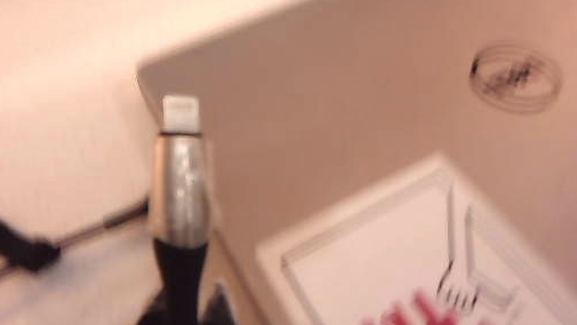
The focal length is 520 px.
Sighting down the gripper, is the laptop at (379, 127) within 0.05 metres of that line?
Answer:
no
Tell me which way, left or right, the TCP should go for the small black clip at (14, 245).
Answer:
left
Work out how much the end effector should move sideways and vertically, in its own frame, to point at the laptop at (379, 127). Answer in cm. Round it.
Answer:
right by 7 centimetres and down by 5 centimetres
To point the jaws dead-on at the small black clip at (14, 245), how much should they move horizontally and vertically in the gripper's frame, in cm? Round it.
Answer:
left by 9 centimetres and down by 9 centimetres
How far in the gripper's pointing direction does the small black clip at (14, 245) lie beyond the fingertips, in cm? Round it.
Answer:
10 centimetres
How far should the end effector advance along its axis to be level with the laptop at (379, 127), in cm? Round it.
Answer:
14 centimetres
